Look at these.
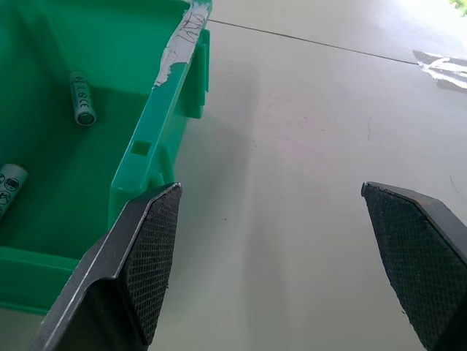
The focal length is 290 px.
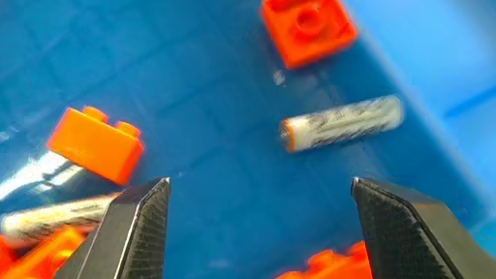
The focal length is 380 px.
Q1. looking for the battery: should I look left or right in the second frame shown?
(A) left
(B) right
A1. (B) right

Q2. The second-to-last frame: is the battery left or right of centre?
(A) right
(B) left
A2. (B) left

